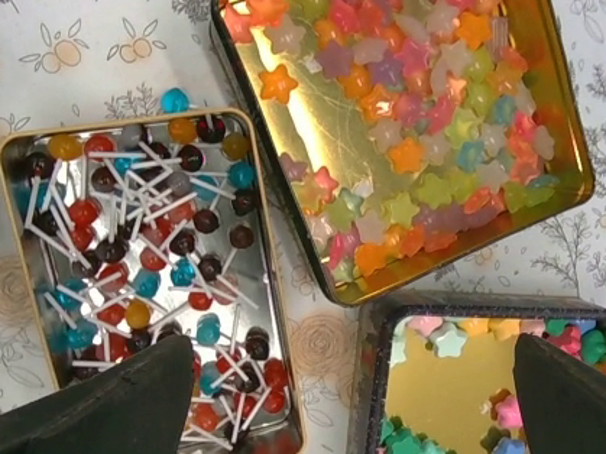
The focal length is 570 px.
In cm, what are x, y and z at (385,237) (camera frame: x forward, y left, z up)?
(33.9, -5.0, -0.7)

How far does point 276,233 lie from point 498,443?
0.211 m

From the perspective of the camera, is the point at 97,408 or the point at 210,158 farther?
the point at 210,158

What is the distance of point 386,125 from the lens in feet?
1.097

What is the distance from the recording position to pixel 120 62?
0.317 meters

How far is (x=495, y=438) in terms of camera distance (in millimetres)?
375

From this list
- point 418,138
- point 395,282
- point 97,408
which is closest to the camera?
point 97,408

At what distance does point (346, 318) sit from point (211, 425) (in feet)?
0.335

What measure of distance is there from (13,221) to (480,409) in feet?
0.980

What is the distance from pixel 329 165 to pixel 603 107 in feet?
0.638

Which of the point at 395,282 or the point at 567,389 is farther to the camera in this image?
the point at 395,282

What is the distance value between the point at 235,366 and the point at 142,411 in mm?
213

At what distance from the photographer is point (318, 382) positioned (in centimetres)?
35.4

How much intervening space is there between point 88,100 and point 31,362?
147mm

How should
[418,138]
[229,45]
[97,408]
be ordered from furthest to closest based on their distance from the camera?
1. [418,138]
2. [229,45]
3. [97,408]

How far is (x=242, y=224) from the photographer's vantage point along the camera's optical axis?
1.069 feet

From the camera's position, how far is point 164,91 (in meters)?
0.322

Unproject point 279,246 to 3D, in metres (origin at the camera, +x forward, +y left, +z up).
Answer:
(0.338, 0.013, -0.012)

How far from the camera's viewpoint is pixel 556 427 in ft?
0.356

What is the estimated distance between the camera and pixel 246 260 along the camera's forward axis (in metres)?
0.330

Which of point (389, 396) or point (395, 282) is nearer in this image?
point (395, 282)

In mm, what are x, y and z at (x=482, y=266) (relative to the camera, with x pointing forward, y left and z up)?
(366, -119, -26)

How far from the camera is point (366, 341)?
0.334 meters
